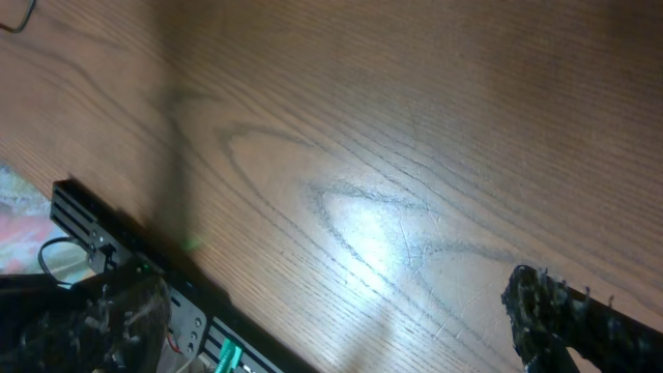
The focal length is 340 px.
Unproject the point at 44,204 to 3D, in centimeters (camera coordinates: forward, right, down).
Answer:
(82.2, -70.2, 4.9)

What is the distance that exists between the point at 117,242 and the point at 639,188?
47.3cm

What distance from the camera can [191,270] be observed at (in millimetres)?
382

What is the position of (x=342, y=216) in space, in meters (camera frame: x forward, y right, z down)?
(0.286, 0.012, 0.026)

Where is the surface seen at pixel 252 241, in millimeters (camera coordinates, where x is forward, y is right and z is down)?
(335, -76, 57)

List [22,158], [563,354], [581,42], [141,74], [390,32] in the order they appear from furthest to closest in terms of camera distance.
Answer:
[22,158]
[141,74]
[390,32]
[581,42]
[563,354]

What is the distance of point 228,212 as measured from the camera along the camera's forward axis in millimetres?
343

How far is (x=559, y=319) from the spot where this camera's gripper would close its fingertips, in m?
0.06

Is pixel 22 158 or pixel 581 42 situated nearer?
pixel 581 42

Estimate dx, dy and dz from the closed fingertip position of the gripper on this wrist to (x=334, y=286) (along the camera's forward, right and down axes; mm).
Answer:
(206, 5, 56)

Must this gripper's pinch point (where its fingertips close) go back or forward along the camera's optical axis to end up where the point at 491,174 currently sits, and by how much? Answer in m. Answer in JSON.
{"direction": "forward", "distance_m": 0.135}

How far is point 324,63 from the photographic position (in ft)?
0.89

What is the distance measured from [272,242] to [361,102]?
0.511 ft

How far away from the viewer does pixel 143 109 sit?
1.225 ft

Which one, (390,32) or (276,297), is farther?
(276,297)

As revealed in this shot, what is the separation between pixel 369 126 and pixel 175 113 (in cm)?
21.5

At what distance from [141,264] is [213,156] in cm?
15.2

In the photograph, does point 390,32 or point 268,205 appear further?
point 268,205

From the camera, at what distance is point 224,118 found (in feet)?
1.07

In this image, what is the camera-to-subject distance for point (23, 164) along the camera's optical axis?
1.687ft

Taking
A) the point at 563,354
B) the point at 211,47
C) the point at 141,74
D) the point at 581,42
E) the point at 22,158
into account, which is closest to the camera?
the point at 563,354

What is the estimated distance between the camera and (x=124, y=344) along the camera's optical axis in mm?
79

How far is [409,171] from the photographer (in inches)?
10.02

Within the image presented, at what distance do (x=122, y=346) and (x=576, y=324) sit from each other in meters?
0.10

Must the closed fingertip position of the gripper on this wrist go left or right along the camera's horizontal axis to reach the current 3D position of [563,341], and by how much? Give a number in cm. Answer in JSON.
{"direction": "right", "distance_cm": 4.7}

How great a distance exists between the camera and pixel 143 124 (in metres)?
0.38

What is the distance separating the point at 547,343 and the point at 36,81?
0.62m
